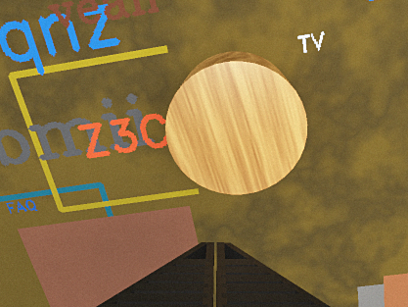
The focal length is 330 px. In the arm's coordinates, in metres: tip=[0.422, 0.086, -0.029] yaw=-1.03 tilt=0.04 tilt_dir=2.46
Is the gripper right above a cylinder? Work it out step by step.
Cylinder: at (236, 124)
Where the gripper would land: (221, 176)
Gap right in the picture: about 0.006 m
Gap up in the picture: about 0.033 m
Picture right, in the arm's axes = (cos(yaw), sin(yaw)) = (cos(-1.03), sin(-1.03)) = (0.515, -0.857)
Picture up, in the arm's axes = (-sin(yaw), cos(yaw)) = (0.857, 0.515)
Move = gap right * picture right + gap up * picture up = 0.006 * (0.515, -0.857) + 0.033 * (0.857, 0.515) = (0.031, 0.012) m
Target = tip + move = (0.422, 0.086) + (0.031, 0.012) = (0.453, 0.098) m
Distance to move = sqrt(0.031^2 + 0.012^2) = 0.033 m
Lined up (within 0.02 m)? 0.033 >= 0.02, so no
